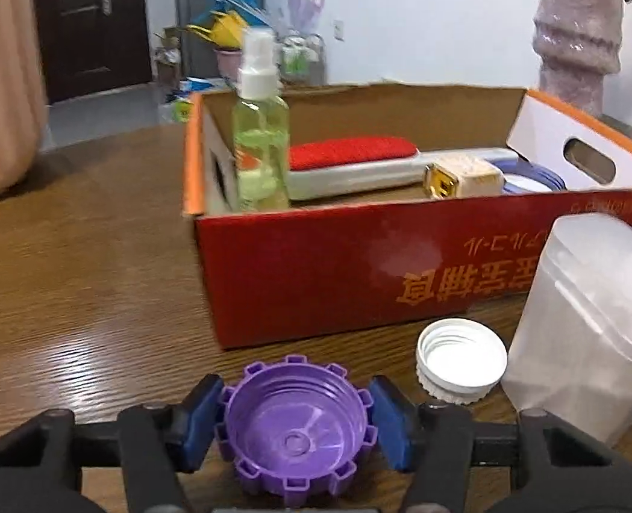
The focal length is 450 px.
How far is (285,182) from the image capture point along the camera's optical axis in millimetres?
275

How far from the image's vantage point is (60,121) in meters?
3.265

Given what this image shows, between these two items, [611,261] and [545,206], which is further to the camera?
[545,206]

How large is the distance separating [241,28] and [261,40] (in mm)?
2362

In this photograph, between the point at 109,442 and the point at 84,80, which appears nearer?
the point at 109,442

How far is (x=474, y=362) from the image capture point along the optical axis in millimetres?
184

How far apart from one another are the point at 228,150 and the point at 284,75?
1688mm

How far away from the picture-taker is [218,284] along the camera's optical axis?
181 millimetres

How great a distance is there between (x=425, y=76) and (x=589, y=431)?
130.2cm

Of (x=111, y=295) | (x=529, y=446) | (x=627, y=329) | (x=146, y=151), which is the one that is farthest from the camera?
(x=146, y=151)

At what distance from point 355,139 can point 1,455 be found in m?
0.330

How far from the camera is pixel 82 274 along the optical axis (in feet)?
0.839

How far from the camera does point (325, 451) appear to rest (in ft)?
0.463

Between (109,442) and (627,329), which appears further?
(627,329)

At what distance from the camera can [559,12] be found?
0.476 m

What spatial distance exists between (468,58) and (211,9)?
1964mm

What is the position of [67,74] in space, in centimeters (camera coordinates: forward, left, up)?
(376.5, 247.1, 185.9)

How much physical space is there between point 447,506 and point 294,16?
2.454m

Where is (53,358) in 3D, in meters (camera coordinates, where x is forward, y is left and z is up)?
(0.197, 0.133, -0.051)

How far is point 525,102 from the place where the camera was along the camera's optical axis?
40.9cm

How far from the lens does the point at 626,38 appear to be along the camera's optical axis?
1.924 feet

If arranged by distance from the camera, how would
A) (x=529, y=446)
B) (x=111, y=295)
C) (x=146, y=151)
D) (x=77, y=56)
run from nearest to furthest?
(x=529, y=446)
(x=111, y=295)
(x=146, y=151)
(x=77, y=56)

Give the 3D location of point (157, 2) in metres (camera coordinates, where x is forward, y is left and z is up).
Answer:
(3.741, 1.529, 2.527)
